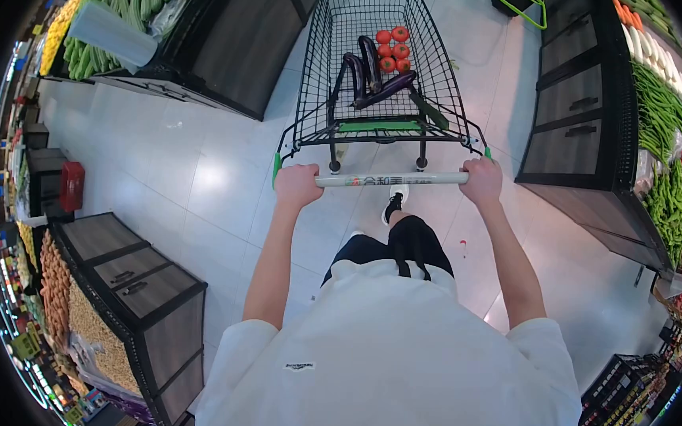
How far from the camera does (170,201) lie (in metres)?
1.49

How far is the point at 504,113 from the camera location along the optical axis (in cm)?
119.2

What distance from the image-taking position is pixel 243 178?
4.589ft

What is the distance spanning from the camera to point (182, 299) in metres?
1.27

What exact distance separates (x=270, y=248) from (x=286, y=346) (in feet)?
0.68

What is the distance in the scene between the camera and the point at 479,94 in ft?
4.02

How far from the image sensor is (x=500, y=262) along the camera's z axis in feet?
1.31

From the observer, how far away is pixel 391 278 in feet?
1.52

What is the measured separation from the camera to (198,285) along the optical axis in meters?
1.41

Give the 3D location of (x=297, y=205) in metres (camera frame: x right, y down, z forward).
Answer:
(-0.090, -0.016, 0.500)

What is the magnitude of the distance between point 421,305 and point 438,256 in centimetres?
30.4

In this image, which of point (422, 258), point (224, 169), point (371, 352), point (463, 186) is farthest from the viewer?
point (224, 169)

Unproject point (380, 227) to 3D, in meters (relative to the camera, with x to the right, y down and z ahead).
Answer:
(0.225, 0.081, 1.398)

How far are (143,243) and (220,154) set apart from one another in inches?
46.32

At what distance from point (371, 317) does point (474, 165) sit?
0.39 metres

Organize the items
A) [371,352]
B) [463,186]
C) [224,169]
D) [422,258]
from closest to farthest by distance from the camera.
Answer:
1. [371,352]
2. [463,186]
3. [422,258]
4. [224,169]

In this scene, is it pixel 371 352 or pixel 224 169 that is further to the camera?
pixel 224 169

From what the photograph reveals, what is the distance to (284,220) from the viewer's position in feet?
1.56

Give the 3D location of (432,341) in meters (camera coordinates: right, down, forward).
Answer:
(0.110, 0.157, 0.252)

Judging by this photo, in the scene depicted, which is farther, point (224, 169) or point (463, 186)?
point (224, 169)

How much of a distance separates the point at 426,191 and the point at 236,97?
116.7 cm

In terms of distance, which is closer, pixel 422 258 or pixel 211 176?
pixel 422 258

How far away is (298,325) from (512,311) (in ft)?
1.21
